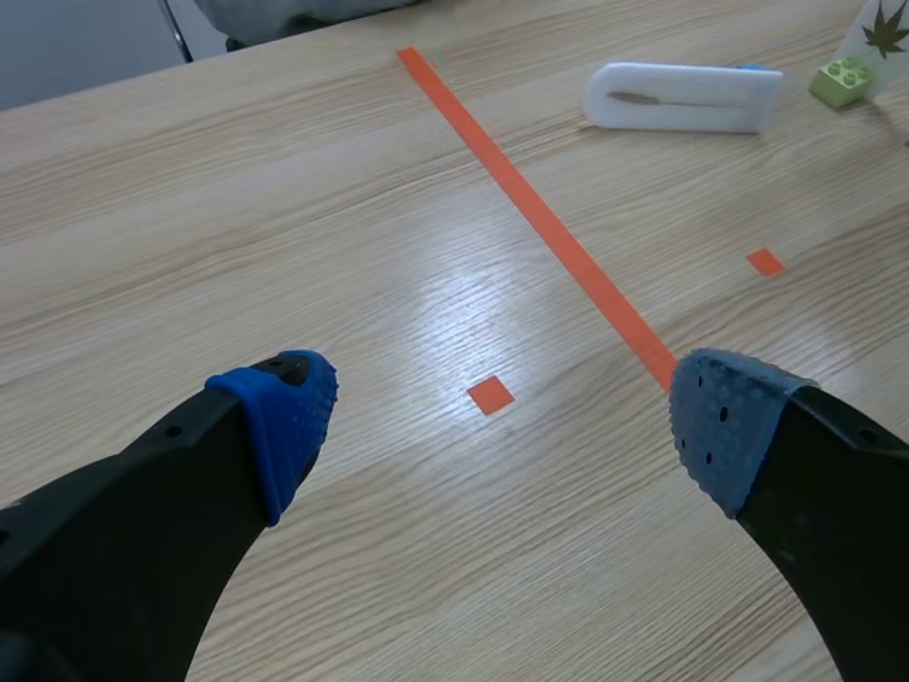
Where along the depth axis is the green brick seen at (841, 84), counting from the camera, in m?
0.445
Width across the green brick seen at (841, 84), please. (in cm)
4.1
